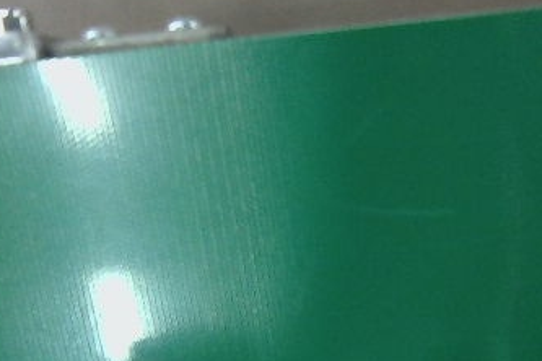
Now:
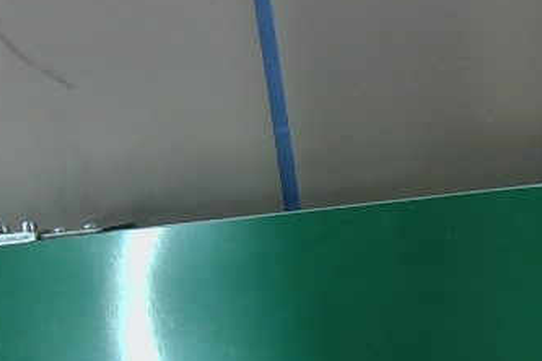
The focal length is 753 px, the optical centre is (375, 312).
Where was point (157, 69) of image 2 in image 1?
out of view
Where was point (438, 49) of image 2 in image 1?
out of view
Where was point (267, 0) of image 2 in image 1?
out of view
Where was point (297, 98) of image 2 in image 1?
out of view
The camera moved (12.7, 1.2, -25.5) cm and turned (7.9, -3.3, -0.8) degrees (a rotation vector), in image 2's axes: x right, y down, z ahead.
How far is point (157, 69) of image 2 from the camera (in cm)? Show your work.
Same point in image 1: out of view, so can't triangulate
Depth ≈ 45.7 cm
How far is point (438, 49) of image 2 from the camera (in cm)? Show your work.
Same point in image 1: out of view, so can't triangulate
Depth ≈ 46.7 cm
